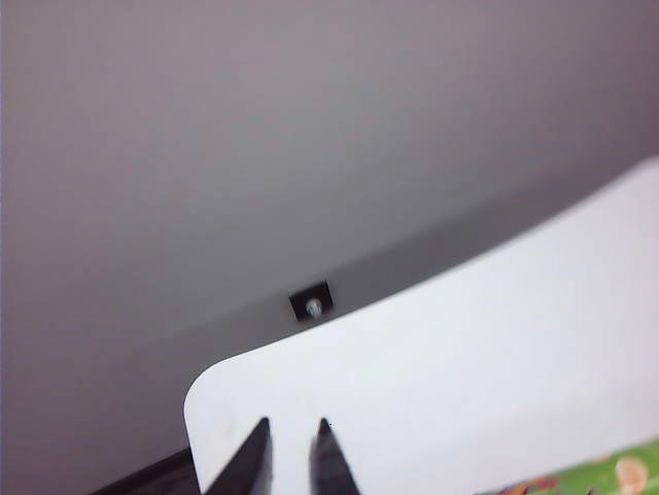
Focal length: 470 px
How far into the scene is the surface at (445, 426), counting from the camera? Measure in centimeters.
about 42.6 centimeters
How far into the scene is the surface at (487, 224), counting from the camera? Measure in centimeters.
about 102.8 centimeters
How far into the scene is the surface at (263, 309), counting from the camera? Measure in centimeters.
about 92.9 centimeters
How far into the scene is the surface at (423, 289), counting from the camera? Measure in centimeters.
about 55.2 centimeters
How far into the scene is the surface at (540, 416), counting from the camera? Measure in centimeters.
about 41.6 centimeters
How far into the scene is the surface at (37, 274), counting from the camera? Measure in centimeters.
about 70.2 centimeters
